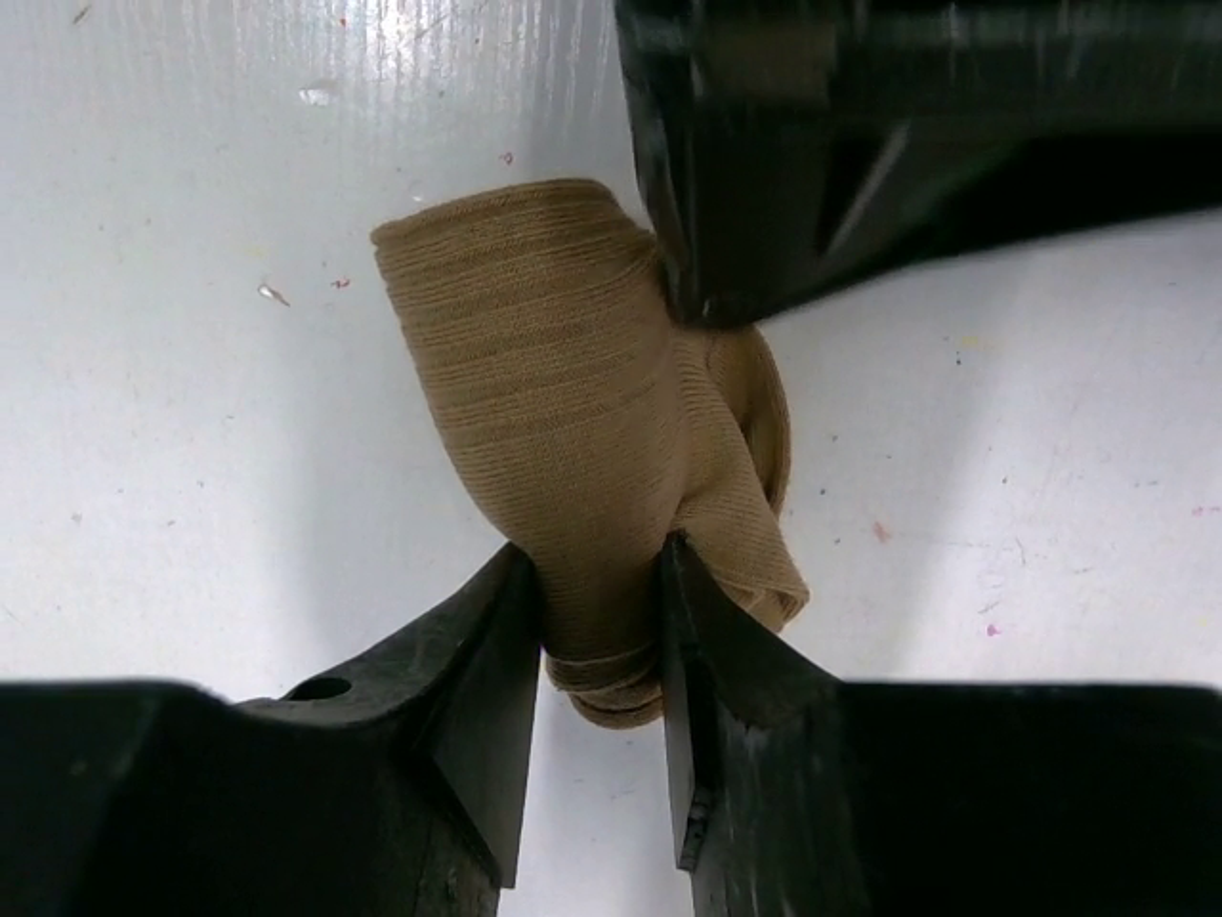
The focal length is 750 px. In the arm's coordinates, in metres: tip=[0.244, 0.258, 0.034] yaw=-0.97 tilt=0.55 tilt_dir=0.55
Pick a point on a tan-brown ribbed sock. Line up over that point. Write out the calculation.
Tan-brown ribbed sock: pixel (604, 428)
Spot straight below the gripper: (599, 547)
Gap right in the image ≈ 0.001 m
Gap up in the image ≈ 0.032 m
Image right, in the arm's axes = (cos(yaw), sin(yaw)) = (cos(-0.97), sin(-0.97)) = (0.565, -0.825)
Image up, in the arm's axes = (-sin(yaw), cos(yaw)) = (0.825, 0.565)
Move = gap right · image right + gap up · image up = 0.001 · (0.565, -0.825) + 0.032 · (0.825, 0.565) = (0.027, 0.017) m
New position = tip + move = (0.244, 0.258) + (0.027, 0.017) = (0.271, 0.275) m
Length of the move = √(0.027² + 0.017²) = 0.032 m
Lined up already (within 0.02 m)? 0.032 ≥ 0.02, so no
